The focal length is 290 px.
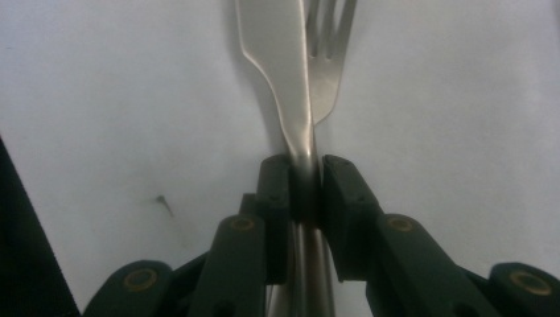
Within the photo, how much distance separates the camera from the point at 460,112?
0.377ft

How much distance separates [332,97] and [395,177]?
0.04m

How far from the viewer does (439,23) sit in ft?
0.36

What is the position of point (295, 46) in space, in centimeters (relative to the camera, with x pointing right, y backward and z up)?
(0.5, -9.0, 3.6)

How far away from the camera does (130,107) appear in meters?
0.11

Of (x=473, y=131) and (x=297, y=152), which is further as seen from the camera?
(x=473, y=131)

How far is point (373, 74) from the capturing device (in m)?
0.11

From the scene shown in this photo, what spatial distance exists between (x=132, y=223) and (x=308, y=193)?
7.1 cm

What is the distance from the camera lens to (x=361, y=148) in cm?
11.4

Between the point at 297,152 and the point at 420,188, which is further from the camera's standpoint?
the point at 420,188

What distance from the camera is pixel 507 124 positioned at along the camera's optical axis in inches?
4.58

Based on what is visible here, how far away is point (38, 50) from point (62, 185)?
0.164ft

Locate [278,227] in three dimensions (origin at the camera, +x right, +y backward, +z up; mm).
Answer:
(0, -71, -17)

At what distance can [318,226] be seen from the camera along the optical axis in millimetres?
92

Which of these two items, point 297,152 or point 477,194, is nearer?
point 297,152

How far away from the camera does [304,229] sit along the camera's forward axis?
0.09 m

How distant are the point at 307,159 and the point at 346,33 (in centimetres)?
5.2

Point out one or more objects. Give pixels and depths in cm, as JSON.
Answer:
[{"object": "blade", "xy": [278, 60], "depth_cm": 9.1}]
